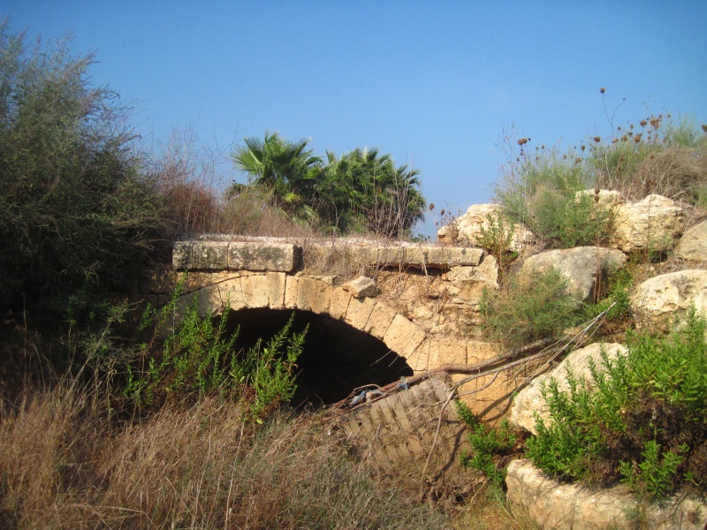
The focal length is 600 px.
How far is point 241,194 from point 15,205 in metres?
4.10

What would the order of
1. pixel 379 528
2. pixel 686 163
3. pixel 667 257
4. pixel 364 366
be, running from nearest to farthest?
pixel 379 528 < pixel 667 257 < pixel 686 163 < pixel 364 366

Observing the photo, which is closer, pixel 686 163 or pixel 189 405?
pixel 189 405

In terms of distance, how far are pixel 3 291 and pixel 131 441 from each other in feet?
5.99

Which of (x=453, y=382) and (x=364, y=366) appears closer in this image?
(x=453, y=382)

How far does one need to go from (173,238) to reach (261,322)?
1.84 metres

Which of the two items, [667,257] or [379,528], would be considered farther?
[667,257]

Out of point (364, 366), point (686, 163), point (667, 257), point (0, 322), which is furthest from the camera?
point (364, 366)

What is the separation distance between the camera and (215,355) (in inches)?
210

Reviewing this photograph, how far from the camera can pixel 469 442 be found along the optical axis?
5.42m

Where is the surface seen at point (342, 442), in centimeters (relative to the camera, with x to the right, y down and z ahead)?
(-10, 158, 533)

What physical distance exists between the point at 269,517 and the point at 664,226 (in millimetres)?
4882

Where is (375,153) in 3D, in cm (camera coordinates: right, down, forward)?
(52, -271, 1444)

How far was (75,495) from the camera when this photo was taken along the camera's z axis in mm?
3873

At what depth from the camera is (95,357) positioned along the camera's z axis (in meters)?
5.28

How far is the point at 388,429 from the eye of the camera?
5.50 meters

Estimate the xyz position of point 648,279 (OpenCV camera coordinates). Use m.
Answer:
(2.79, 0.14, 5.65)

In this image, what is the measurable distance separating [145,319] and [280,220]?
3193 millimetres

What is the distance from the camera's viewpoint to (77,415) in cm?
475

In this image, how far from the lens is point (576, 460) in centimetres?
414

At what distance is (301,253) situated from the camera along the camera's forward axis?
6266 mm

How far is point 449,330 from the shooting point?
5.91 metres

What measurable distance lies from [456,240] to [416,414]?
221 centimetres
